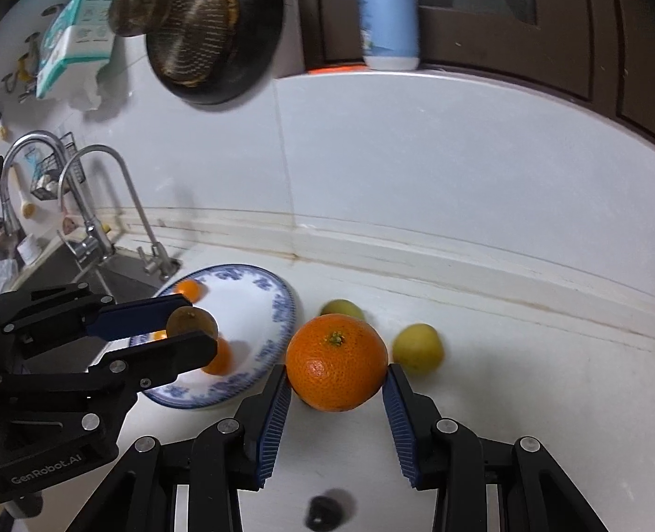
Q1. How far off is the surface at (458, 104) from whoever took this picture in centimeters?
A1. 22.4

Q2. What is the depth value of the surface at (224, 196) in centimeters?
A2. 41.7

Q3. i need the depth for the surface at (496, 213)
Answer in centimeters.
A3. 27.3

Q4. What depth would a depth sensor at the camera report for the surface at (477, 79) in centimeters?
A4. 20.9

Q5. Is the surface at (331, 452) nearer the camera than the surface at (241, 86) is? Answer yes or no.
A5. yes

Q6. From this vantage point, how far off is the surface at (397, 309) in centimeters?
A6. 32.0

